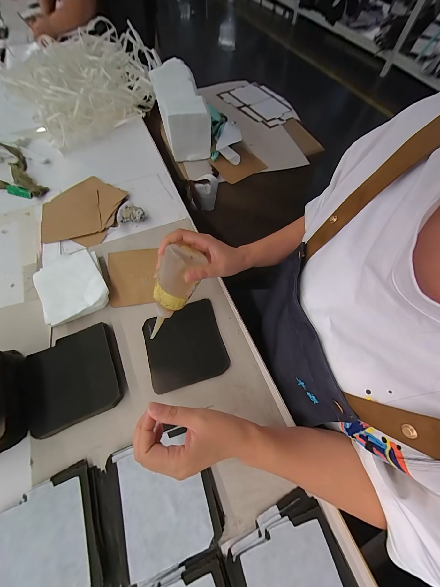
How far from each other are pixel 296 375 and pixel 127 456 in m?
0.266

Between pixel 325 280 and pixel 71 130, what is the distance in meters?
0.802

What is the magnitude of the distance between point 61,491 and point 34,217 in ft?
1.751

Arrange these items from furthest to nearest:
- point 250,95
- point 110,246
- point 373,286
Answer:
point 250,95
point 110,246
point 373,286

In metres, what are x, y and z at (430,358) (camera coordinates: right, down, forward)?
(0.166, 0.051, 0.168)

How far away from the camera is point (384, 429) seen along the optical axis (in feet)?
0.632

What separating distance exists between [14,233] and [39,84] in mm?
526

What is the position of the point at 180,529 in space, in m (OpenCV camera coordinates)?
(-0.051, 0.303, 0.272)

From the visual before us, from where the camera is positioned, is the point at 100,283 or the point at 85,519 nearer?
the point at 85,519

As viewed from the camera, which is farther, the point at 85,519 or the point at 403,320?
the point at 85,519

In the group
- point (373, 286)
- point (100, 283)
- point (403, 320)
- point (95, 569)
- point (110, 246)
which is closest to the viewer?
point (403, 320)

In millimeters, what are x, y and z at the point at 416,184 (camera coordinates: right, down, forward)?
(173, -96, 187)

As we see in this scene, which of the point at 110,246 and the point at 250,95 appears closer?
the point at 110,246

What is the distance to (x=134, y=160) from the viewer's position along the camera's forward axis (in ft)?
2.199

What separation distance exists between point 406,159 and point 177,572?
1.698 ft

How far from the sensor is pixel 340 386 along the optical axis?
0.233 metres

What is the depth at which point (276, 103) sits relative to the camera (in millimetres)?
789

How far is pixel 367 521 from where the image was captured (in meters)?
0.261

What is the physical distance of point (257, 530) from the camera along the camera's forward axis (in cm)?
27.7

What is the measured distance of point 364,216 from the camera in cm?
22.7

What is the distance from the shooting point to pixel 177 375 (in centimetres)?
35.9

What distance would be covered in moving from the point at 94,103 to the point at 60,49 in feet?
0.813

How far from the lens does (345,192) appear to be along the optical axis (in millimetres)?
254
